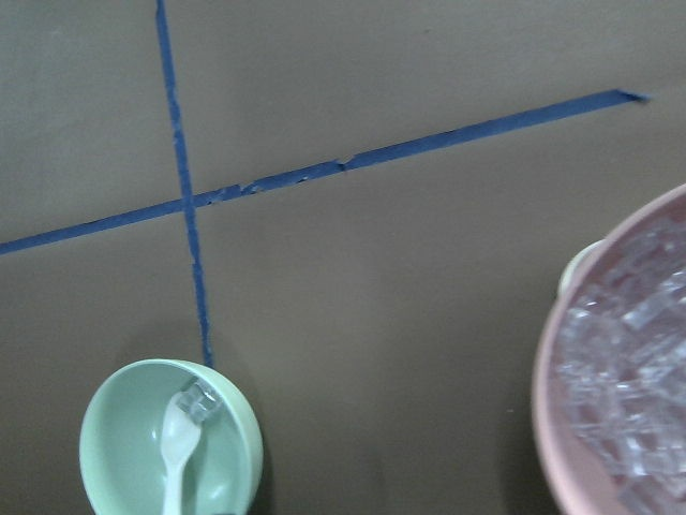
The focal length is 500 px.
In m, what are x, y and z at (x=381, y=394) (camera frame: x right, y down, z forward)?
(0.025, 0.095, 0.340)

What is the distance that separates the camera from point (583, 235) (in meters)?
0.30

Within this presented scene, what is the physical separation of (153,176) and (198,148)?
0.05 m

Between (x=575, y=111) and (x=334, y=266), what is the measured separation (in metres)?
0.18

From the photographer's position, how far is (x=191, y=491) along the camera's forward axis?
0.37 m

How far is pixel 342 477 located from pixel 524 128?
266 mm

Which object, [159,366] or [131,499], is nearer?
[159,366]

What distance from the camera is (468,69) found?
32.7 centimetres

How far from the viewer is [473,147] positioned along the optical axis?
325 millimetres

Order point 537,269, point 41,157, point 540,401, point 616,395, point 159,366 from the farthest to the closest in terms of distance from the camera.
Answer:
point 41,157 > point 159,366 > point 537,269 > point 616,395 > point 540,401

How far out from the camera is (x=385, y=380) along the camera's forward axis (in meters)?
0.34

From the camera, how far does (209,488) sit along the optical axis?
36.5 centimetres

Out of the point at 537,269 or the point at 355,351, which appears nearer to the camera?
the point at 537,269

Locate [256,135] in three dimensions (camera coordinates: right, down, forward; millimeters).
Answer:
(-66, -90, 372)

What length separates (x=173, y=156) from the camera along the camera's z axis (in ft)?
1.29

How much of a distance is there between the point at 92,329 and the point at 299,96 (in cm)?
25.8

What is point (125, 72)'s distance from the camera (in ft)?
1.34

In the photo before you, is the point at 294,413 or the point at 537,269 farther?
the point at 294,413

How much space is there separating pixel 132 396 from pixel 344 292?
17.4cm

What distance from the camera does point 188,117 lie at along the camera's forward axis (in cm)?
39.0

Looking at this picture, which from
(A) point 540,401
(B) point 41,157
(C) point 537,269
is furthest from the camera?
(B) point 41,157

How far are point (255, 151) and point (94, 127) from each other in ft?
0.51

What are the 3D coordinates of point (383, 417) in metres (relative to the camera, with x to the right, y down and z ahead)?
(0.027, 0.111, 0.340)
